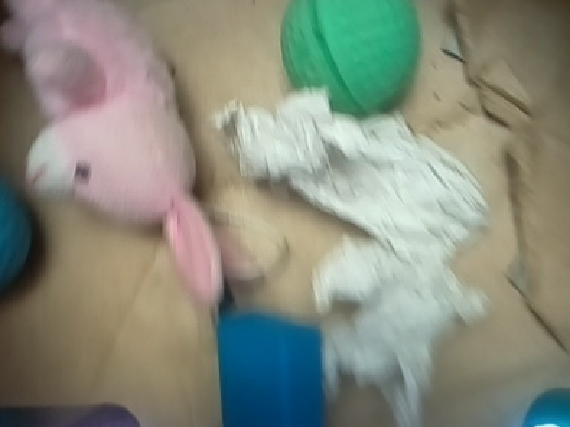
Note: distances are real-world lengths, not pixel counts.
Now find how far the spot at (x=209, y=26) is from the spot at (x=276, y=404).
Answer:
Roughly 12.5 cm.
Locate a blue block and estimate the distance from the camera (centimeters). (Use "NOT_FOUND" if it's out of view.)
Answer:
(x=272, y=421), 12.0 cm
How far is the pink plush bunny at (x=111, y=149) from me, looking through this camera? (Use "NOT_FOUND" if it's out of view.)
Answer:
Roughly 13.0 cm.
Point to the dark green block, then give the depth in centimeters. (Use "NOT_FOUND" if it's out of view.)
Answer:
NOT_FOUND
